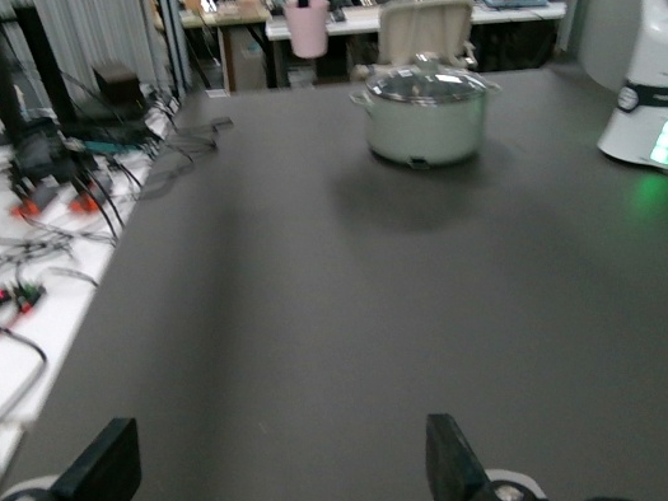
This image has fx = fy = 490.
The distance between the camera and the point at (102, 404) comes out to fifty-three centimetres.
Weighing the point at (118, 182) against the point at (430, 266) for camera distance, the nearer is the point at (430, 266).
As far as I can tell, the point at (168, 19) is one hundred thirty-six centimetres from the camera.
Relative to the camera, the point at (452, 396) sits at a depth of fifty-three centimetres.
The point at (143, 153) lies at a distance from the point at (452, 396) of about ninety centimetres.
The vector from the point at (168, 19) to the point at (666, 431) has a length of one hundred forty-three centimetres.
